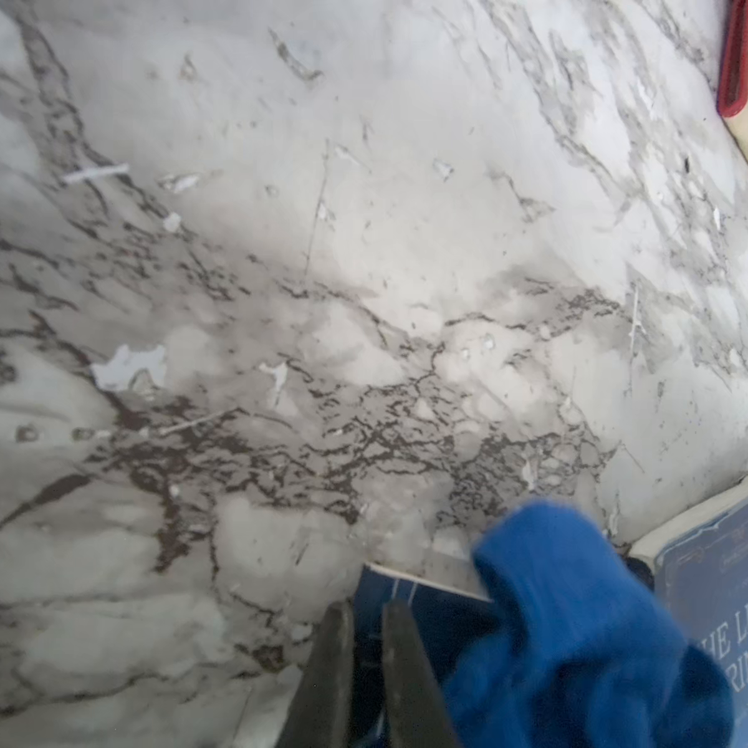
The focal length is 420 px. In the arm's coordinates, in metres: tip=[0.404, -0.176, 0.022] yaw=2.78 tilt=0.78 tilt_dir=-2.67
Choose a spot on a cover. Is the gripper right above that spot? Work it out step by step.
Cover: at (427, 602)
Going straight down, the gripper lands at: (357, 618)
Gap right in the image ≈ 0.014 m
Gap up in the image ≈ 0.003 m
Image right, in the arm's axes = (cos(yaw), sin(yaw)) = (cos(2.78), sin(2.78)) = (-0.935, 0.354)
Image up, in the arm's axes = (-sin(yaw), cos(yaw)) = (-0.354, -0.935)
Move = gap right × image right + gap up × image up = 0.014 × (-0.935, 0.354) + 0.003 × (-0.354, -0.935) = (-0.014, 0.002) m
Goal = tip + move = (0.404, -0.176) + (-0.014, 0.002) = (0.390, -0.174) m
Length of the move = √((-0.014)² + 0.002²) = 0.014 m
Lined up (within 0.02 m)? 0.014 < 0.02, so yes
